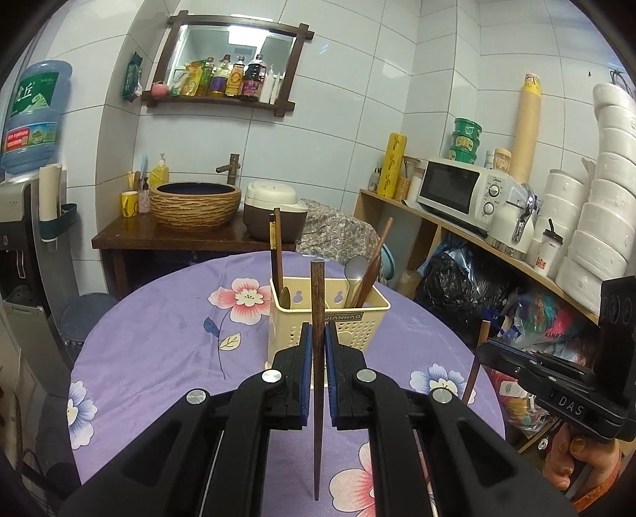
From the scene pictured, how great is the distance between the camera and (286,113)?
3.457ft

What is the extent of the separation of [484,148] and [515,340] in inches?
41.20

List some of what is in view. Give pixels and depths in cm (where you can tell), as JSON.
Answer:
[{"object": "vessel sink", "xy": [195, 206], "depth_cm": 72.7}, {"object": "microwave", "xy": [457, 190], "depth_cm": 87.1}, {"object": "rice cooker", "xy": [260, 217], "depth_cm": 78.5}, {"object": "purple floral cloth", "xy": [159, 338], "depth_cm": 33.3}, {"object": "water dispenser jug", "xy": [34, 119]}]

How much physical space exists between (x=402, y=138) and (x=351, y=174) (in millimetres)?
370

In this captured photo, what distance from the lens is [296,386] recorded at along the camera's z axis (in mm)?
74

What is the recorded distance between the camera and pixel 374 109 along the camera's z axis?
118.9 cm

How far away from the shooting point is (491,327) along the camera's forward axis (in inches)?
25.16

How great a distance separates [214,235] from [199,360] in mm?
574

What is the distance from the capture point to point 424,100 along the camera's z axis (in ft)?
3.533

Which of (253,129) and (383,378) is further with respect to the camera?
(253,129)

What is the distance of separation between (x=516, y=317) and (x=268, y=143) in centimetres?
129.0

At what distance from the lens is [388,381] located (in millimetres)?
73

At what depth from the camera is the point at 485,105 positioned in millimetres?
921

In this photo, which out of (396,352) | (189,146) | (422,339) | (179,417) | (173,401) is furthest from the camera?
(189,146)

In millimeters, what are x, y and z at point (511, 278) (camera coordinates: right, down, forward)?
(672, 39, 657)

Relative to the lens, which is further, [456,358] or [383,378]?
[456,358]

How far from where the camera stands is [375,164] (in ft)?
4.454

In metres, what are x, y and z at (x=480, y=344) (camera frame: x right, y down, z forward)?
(0.127, 0.061, 0.154)
